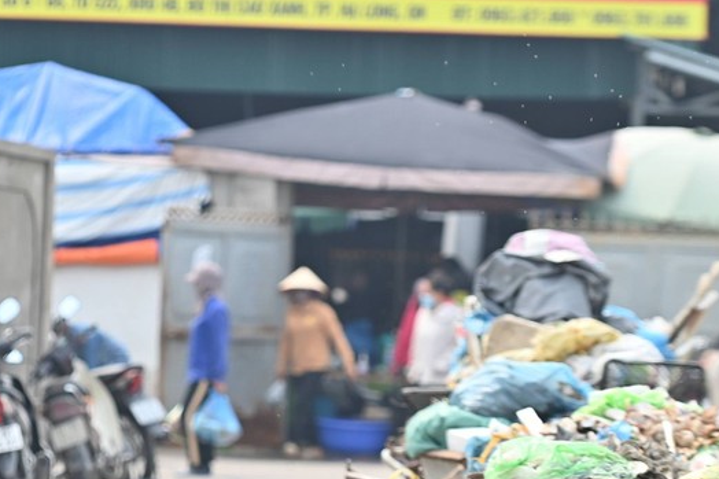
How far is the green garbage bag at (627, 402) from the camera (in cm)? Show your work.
Opposite edges: (572, 414), (670, 396)
Actual size ≈ 38.2 cm
Apparent size = √((670 − 572)² + (414 − 396)²) = 100 px
Focal length ≈ 4460 px
Distance from the camera = focal length × actual size / apparent size = 4460 × 38.2 / 100 = 1703.7 cm
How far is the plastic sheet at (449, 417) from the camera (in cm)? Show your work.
Opposite edges: (408, 456), (480, 415)
Actual size ≈ 34.3 cm
Apparent size = √((480 − 408)² + (456 − 415)²) = 83 px
Distance from the camera = focal length × actual size / apparent size = 4460 × 34.3 / 83 = 1843.1 cm
